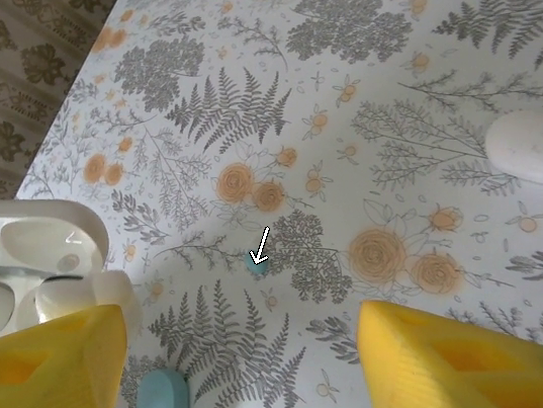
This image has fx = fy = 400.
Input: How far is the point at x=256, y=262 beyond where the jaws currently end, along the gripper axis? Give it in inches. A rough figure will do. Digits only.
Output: 8
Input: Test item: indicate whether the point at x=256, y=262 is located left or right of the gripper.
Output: right
